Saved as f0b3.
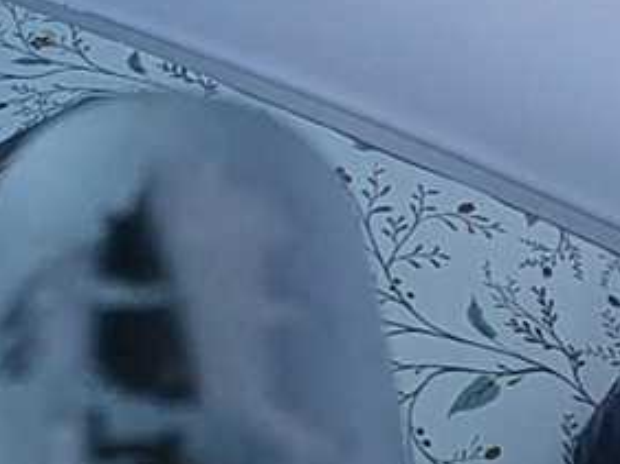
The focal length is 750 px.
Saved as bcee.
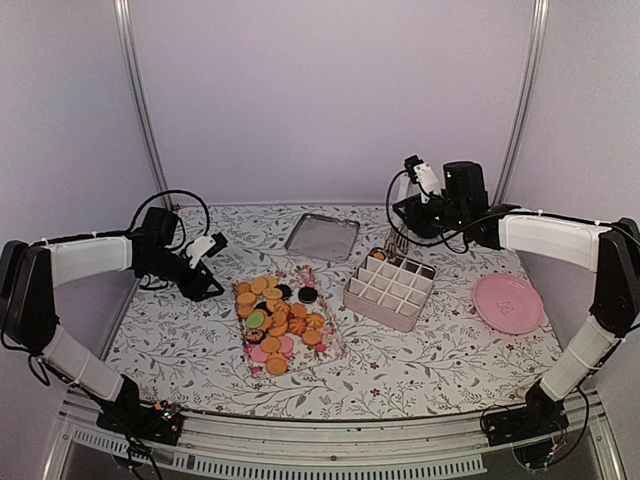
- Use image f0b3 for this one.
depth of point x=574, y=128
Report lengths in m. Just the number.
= 0.429
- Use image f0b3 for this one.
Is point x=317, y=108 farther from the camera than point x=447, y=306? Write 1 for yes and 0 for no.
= 1
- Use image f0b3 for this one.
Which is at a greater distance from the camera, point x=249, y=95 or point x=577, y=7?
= point x=249, y=95
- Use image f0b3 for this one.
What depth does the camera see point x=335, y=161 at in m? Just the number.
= 0.451
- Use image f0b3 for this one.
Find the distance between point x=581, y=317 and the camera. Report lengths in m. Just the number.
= 0.397
